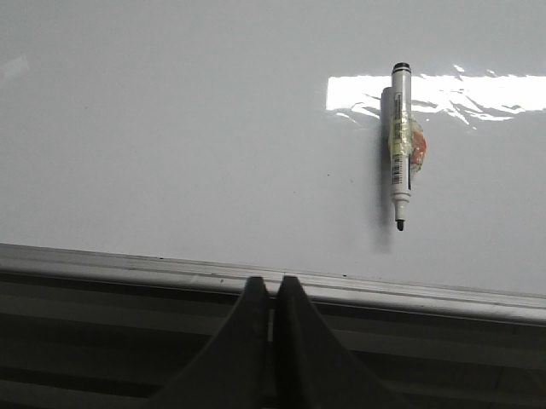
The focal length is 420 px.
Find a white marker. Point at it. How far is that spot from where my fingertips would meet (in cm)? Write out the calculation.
Where the fingertips would meet: at (272, 306), depth ≈ 11.6 cm
White marker: at (401, 123), depth ≈ 32.0 cm
Ahead = object depth - fingertip depth = 32.0 - 11.6 = 20.4 cm
Right of the fingertips ≈ 9.7 cm
Down from the fingertips ≈ -8.1 cm
Distance = √(ahead² + right² + down²) = √(20.4² + 9.7² + (-8.1)²) = 24.0 cm
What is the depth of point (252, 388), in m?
0.065
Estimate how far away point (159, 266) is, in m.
0.311
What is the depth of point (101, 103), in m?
0.355
